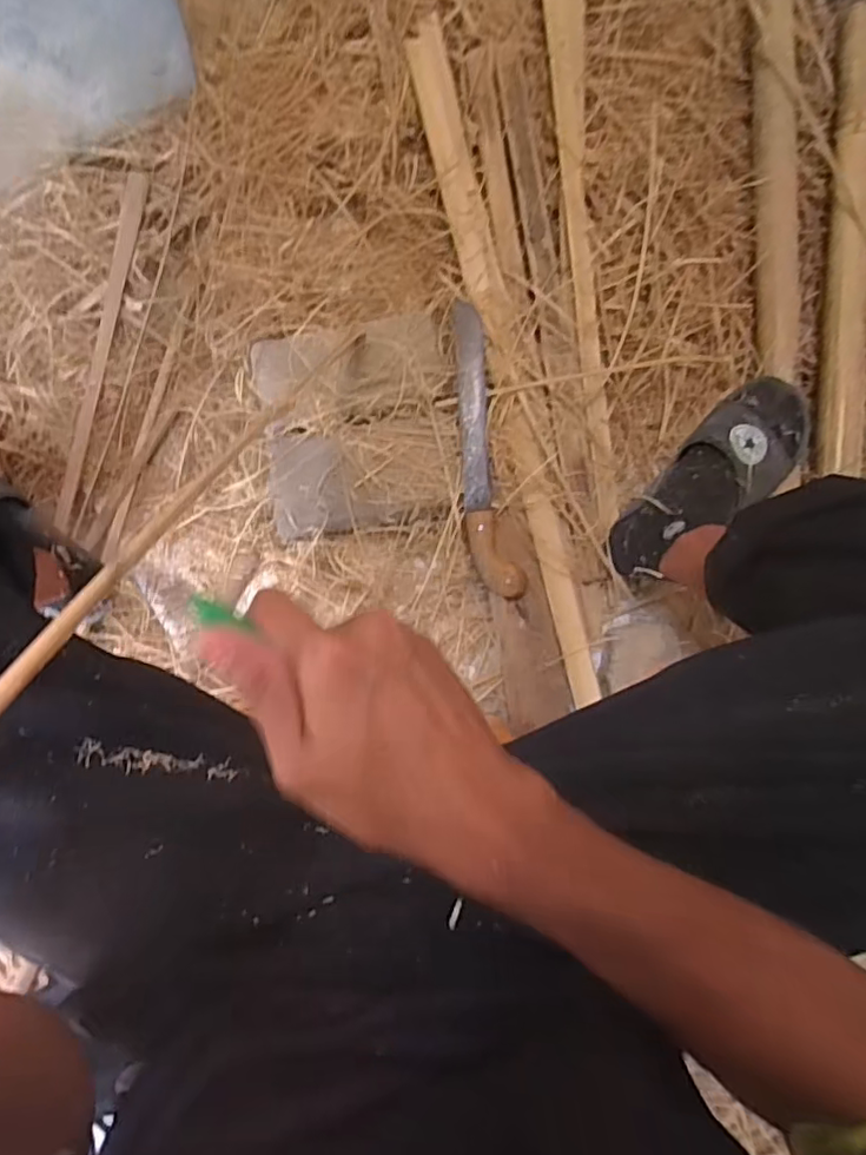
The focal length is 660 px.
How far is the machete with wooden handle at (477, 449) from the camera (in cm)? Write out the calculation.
Edge pixels: (454, 303), (505, 600)
Actual size ≈ 32.8 cm
Size in pixels = √((505 - 454)² + (600 - 303)²) = 301 px
Depth = focal length · actual size / size in pixels = 660 · 32.8 / 301 = 71.9 cm
